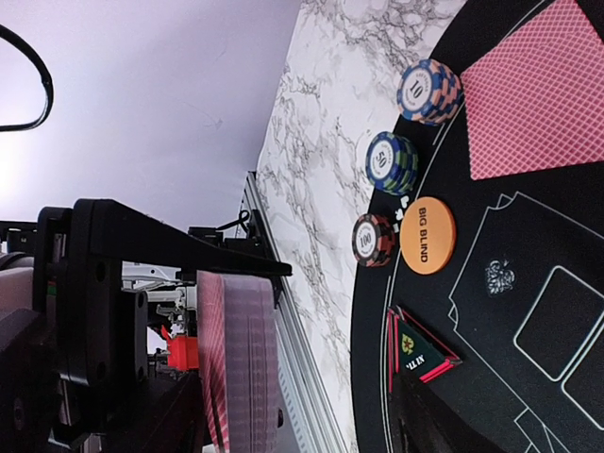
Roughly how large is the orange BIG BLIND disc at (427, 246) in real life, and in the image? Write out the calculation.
True size ≈ 4.8 cm
Endpoints: (427, 197), (427, 274)
Size in the image = 274 − 197 = 77 px
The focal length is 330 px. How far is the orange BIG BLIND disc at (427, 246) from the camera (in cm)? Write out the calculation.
Depth = focal length × true size ÷ size in the image = 330 × 4.8 ÷ 77 = 20.6 cm
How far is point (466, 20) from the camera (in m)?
0.158
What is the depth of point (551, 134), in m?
0.115
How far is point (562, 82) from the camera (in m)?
0.106
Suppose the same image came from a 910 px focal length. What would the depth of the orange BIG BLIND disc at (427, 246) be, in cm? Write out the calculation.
Depth = focal length × true size ÷ size in the image = 910 × 4.8 ÷ 77 = 56.7 cm
